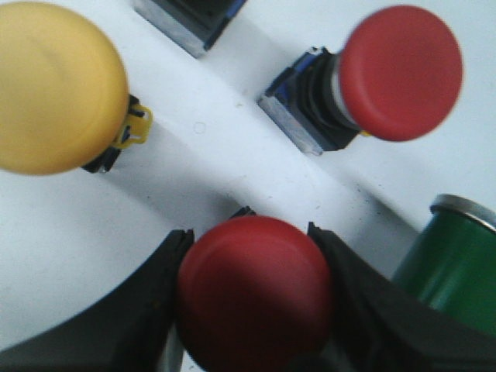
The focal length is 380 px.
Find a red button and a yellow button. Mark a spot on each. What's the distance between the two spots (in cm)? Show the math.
Red button: at (254, 298), depth ~ 8.9 cm
Yellow button: at (58, 86), depth ~ 8.3 cm
Offset in the image plane ~ 6.4 cm
Depth offset = 8.9 - 8.3 = 0.6 cm
Straight-line distance = sqrt(offset in the image plane**2 + depth offset**2) = sqrt(6.4**2 + 0.6**2) = 6.4 cm
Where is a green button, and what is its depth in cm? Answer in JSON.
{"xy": [453, 267], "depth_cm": 11.9}
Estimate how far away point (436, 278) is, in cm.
12.0
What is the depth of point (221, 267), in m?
0.090
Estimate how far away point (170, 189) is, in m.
0.163
